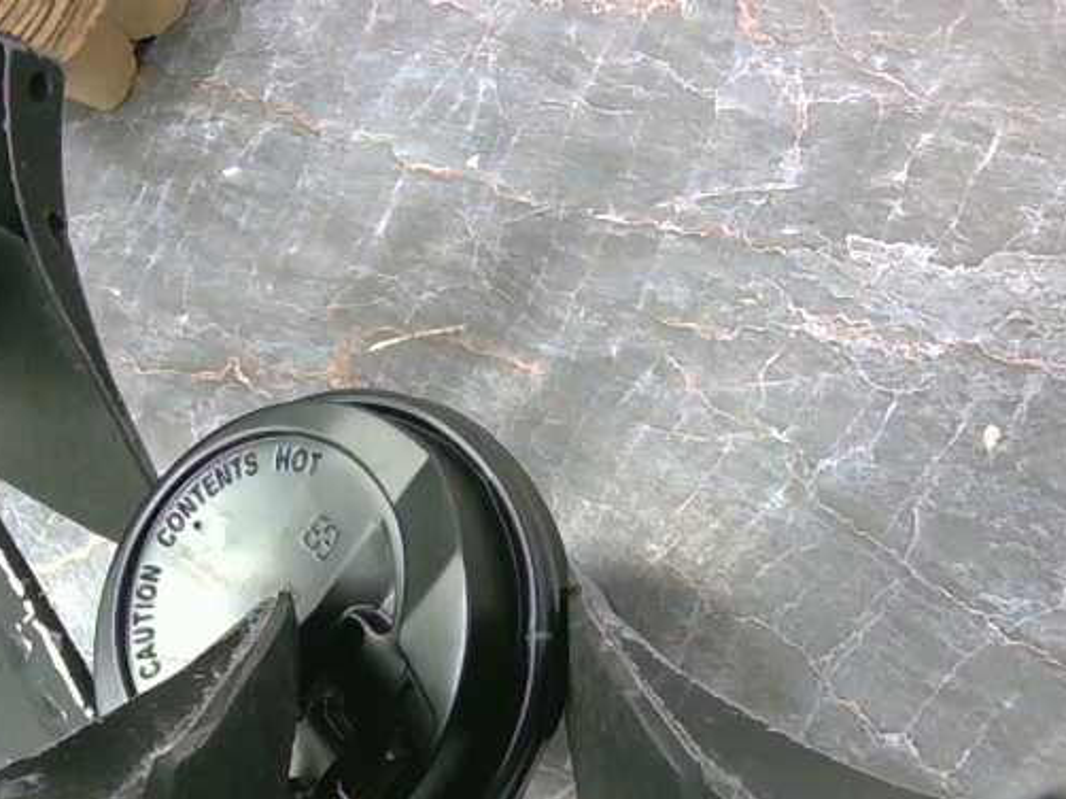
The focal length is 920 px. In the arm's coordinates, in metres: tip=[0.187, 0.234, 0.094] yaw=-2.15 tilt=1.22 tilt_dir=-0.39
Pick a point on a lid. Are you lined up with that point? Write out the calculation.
Lid: pixel (336, 555)
Going straight down, the gripper lands at: (431, 616)
Error right in the picture ~ -0.014 m
Error up in the picture ~ 0.010 m
Picture right, in the arm's axes = (cos(yaw), sin(yaw)) = (cos(-2.15), sin(-2.15)) = (-0.547, -0.837)
Picture up, in the arm's axes = (-sin(yaw), cos(yaw)) = (0.837, -0.547)
Move = error right * picture right + error up * picture up = -0.014 * (-0.547, -0.837) + 0.010 * (0.837, -0.547) = (0.016, 0.006) m
Goal = tip + move = (0.187, 0.234) + (0.016, 0.006) = (0.203, 0.240) m
Distance to move = sqrt(0.016**2 + 0.006**2) = 0.017 m
Lined up (within 0.02 m)? 0.017 < 0.02, so yes
